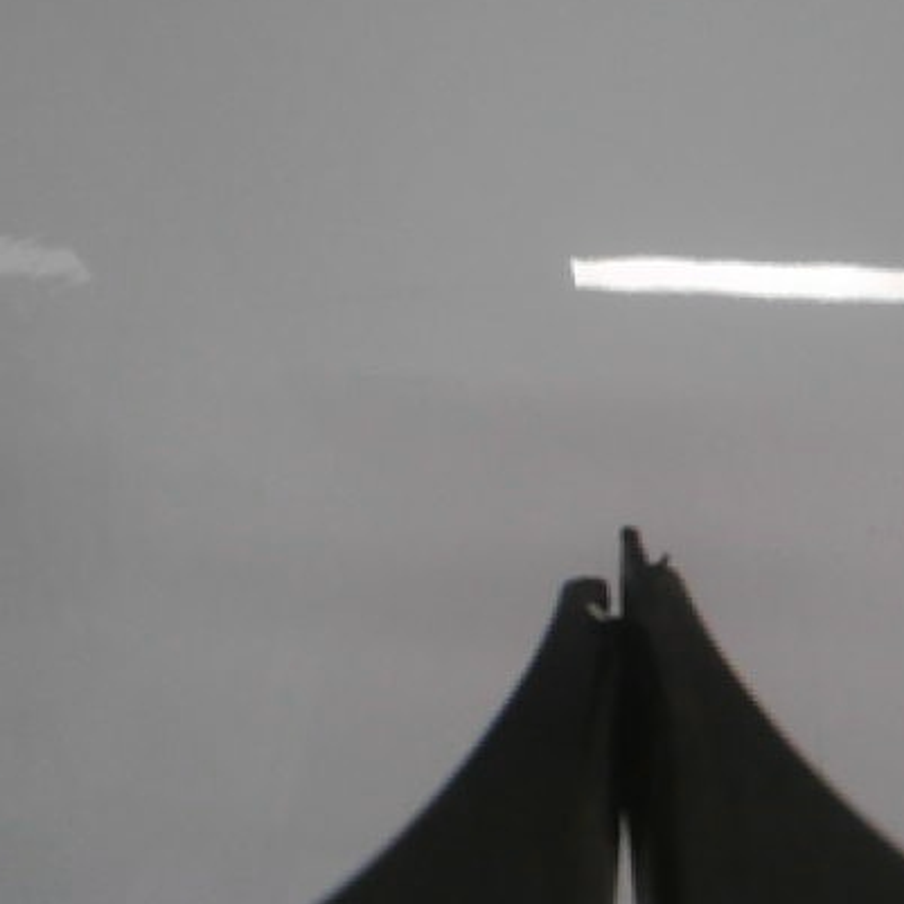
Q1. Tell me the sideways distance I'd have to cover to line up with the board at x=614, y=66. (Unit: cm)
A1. To line the gripper up with the board at x=614, y=66, it needs to move 0.3 cm left.

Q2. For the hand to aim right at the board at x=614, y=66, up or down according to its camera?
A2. Aiming the end effector at the board at x=614, y=66 requires, in the camera image, a move up.

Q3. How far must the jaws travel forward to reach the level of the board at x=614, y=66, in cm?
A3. For the fingertips to be even with the board at x=614, y=66, the arm must advance 36.2 cm.

